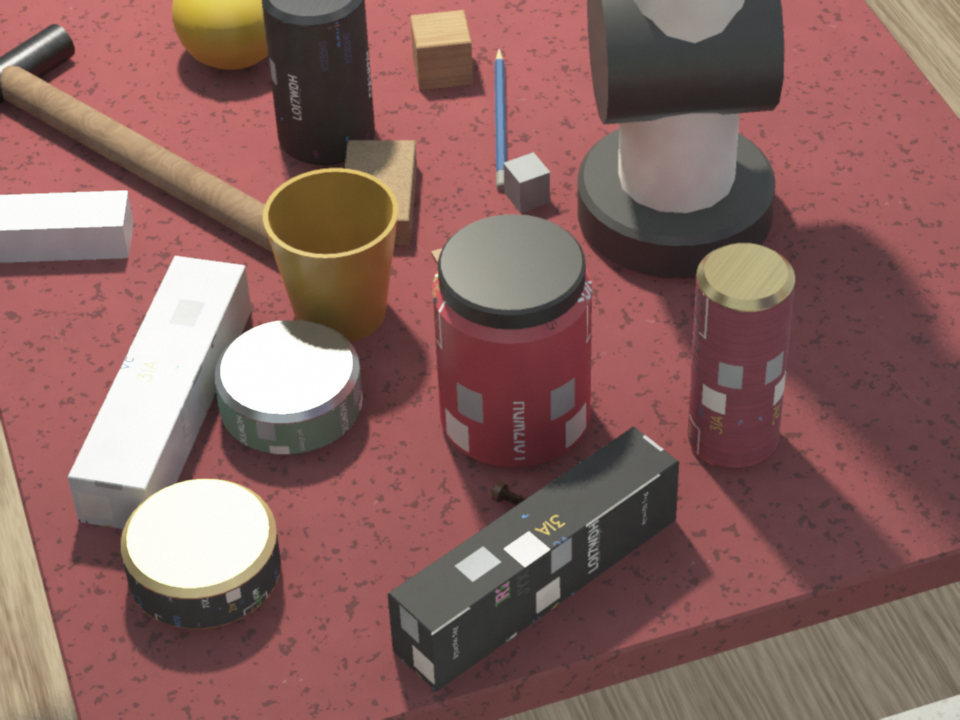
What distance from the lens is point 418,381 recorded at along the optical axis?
4.310 ft

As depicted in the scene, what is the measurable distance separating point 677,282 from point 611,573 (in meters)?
0.240

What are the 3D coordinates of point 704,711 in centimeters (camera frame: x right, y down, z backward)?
(21.4, 33.5, -207.6)

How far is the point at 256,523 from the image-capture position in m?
1.191

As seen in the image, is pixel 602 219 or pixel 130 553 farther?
pixel 602 219

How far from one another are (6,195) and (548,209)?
35.0 cm

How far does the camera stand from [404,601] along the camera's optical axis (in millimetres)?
1130

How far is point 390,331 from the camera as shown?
1.345 meters

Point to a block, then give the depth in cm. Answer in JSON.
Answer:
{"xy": [527, 182], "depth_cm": 140.4}

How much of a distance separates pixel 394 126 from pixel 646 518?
40.4 cm

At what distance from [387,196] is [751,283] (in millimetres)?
253

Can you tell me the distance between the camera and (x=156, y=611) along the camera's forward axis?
117.8cm

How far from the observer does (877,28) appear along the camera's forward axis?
60.99 inches

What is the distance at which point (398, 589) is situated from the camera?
3.726ft

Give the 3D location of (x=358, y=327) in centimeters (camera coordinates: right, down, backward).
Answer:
(-7.4, -2.0, -133.1)

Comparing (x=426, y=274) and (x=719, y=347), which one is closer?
(x=719, y=347)

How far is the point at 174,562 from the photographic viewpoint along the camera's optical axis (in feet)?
3.849

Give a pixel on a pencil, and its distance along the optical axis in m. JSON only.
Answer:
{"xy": [500, 120], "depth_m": 1.477}

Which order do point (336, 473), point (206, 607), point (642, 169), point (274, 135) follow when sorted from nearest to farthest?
1. point (206, 607)
2. point (336, 473)
3. point (642, 169)
4. point (274, 135)
